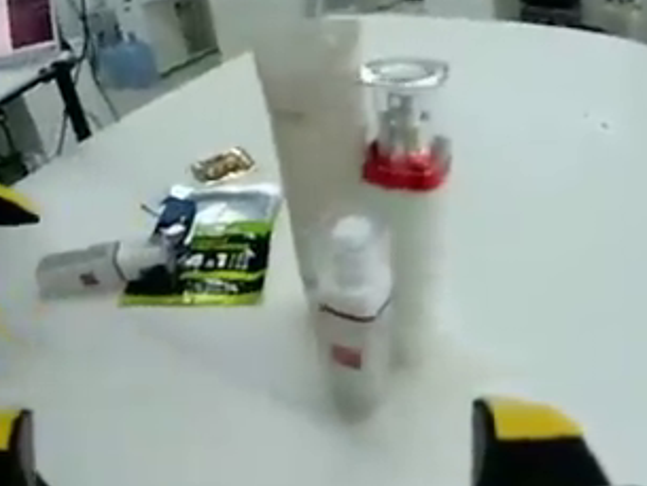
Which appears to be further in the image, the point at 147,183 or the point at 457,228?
the point at 147,183

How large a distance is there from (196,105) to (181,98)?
0.207 ft

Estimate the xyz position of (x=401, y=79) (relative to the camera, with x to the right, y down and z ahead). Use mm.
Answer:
(34, -67, 175)

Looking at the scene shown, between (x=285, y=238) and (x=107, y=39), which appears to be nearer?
(x=285, y=238)

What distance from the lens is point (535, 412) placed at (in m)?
0.09

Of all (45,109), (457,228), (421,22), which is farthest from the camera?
(45,109)

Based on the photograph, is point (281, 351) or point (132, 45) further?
point (132, 45)

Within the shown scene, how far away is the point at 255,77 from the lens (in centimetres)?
74.0

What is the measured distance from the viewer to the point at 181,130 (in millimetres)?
584

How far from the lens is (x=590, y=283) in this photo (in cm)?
28.4

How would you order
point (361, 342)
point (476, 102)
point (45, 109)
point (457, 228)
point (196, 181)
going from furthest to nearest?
1. point (45, 109)
2. point (476, 102)
3. point (196, 181)
4. point (457, 228)
5. point (361, 342)

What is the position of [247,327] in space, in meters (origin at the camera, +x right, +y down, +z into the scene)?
(-0.050, 0.057, 0.293)

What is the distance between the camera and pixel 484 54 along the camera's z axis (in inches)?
28.16

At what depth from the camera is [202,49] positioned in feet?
11.85

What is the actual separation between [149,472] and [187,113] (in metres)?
0.55

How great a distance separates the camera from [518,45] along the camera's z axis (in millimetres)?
752

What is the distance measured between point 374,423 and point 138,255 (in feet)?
0.72

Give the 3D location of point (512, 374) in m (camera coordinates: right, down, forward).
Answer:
(0.114, 0.078, 0.240)

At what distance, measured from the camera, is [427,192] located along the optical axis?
190 millimetres

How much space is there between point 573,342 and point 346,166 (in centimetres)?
18.5

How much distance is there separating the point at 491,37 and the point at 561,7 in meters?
2.50

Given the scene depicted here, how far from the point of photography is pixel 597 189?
1.206ft

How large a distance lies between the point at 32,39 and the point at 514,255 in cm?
77.3
